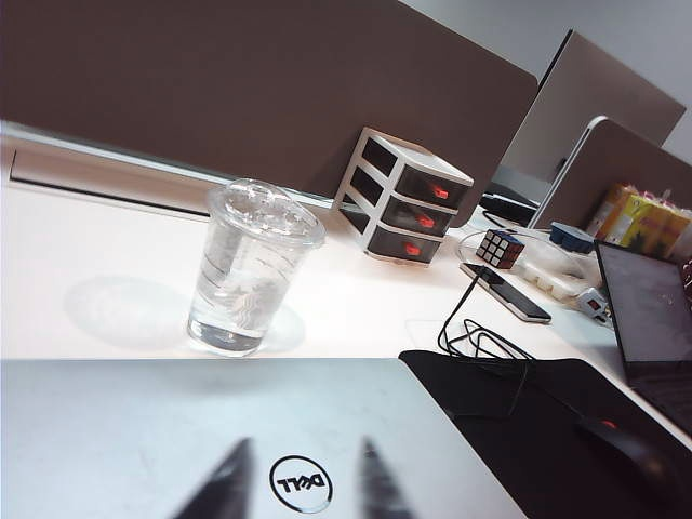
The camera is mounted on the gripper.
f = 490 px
How far are the tips of the gripper jaws from the cup near [261, 233]? In cm, please. Just the number.
26.3
